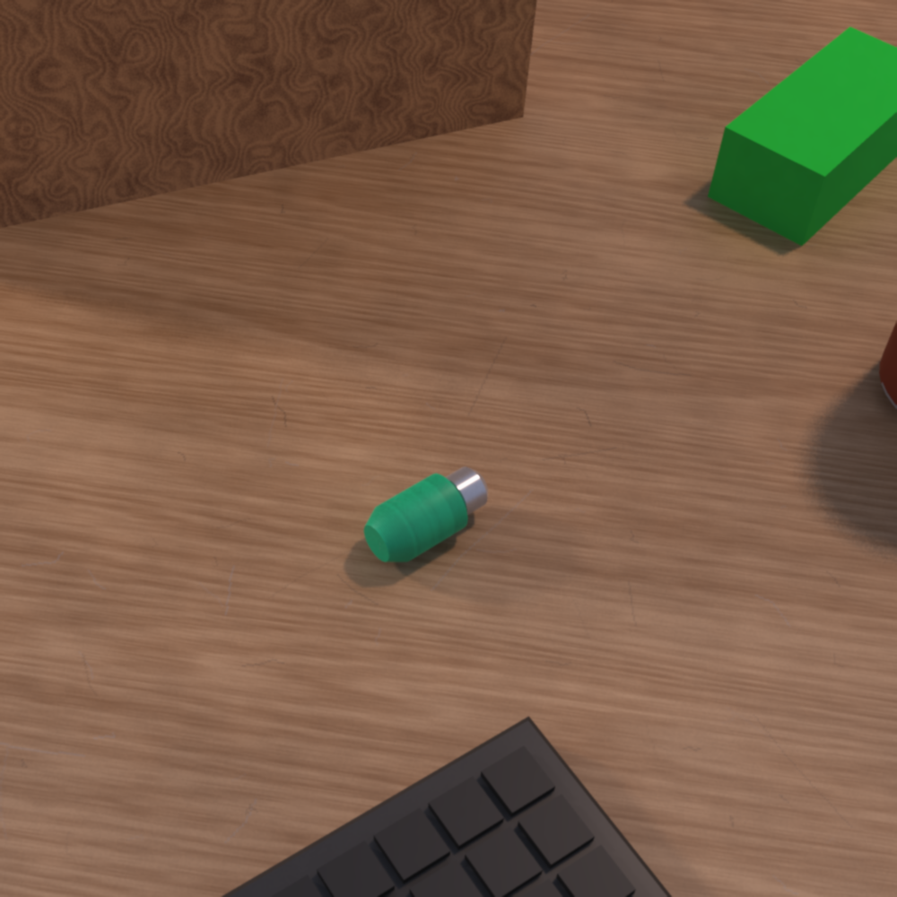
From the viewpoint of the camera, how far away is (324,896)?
0.39 m

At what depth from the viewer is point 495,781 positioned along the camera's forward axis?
1.340 feet

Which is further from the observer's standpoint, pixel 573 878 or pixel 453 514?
pixel 453 514

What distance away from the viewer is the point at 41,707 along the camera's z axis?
0.43 metres

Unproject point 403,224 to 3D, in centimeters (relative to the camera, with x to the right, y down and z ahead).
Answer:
(-2.0, -9.8, 60.2)

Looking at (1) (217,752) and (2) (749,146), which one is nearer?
(1) (217,752)

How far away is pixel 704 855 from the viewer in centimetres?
41.5

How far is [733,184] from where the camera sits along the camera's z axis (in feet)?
2.01

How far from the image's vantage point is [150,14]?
1.777 ft

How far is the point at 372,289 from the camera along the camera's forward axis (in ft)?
1.88

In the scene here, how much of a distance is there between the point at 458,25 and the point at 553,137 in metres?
0.07

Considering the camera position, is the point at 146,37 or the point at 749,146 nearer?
the point at 146,37

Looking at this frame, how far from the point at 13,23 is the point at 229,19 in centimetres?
8.5

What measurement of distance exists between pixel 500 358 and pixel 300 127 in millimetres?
151

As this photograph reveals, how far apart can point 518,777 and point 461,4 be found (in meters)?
0.35

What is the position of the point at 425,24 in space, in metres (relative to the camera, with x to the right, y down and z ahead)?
(-0.010, -0.185, 0.598)

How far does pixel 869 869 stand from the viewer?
41.5 cm

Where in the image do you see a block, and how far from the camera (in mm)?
(812,139), 596 mm
